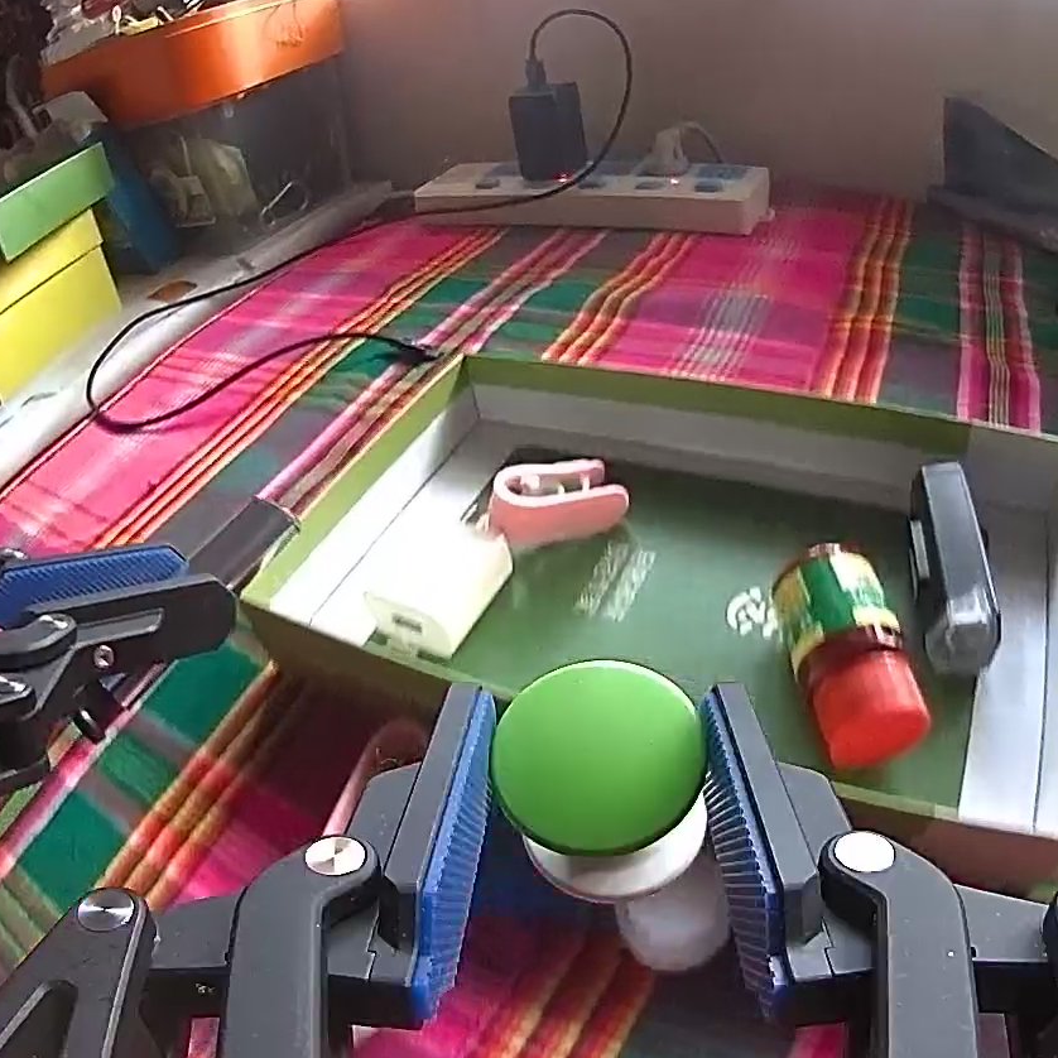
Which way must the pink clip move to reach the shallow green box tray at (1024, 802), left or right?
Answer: right
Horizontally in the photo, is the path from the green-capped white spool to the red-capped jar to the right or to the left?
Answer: right
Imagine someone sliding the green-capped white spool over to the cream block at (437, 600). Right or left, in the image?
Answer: left
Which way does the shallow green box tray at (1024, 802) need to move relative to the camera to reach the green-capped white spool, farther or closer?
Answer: closer
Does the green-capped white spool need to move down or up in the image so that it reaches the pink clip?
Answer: up
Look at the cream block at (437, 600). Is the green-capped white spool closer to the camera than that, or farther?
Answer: closer
